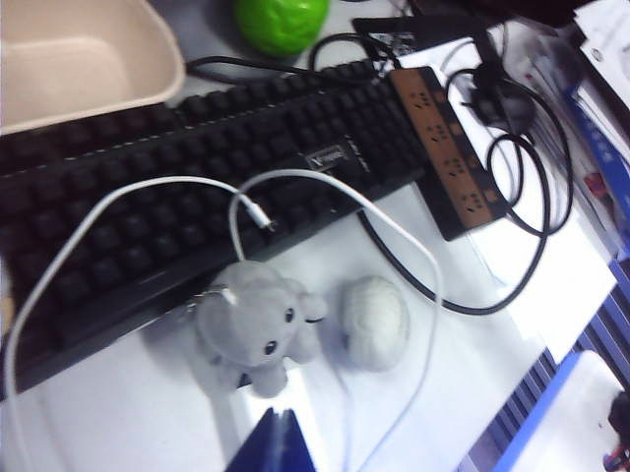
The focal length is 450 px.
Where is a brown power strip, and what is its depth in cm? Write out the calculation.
Location: (448, 147)
Endpoints: (399, 70), (477, 226)
Apparent span = sqrt((477 - 399)^2 + (226 - 70)^2) = 174 px
True span ≈ 18.9 cm
Depth = focal length * true span / apparent span = 450 * 18.9 / 174 = 48.9 cm
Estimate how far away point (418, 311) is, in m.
0.416
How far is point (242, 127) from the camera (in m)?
0.344
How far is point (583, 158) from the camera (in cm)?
64.7
